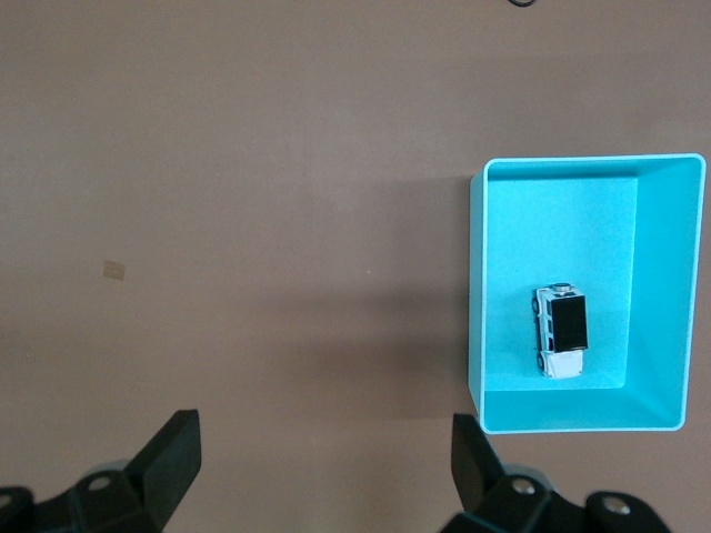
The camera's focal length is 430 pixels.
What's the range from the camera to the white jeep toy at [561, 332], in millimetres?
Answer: 542 millimetres or so.
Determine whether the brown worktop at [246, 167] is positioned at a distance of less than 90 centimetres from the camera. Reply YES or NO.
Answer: YES
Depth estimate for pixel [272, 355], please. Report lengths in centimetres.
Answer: Pixel [272, 355] sits about 60.7 centimetres away.
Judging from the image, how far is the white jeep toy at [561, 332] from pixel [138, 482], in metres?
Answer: Around 0.534 metres, point to point.
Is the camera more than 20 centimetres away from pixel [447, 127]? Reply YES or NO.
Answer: YES
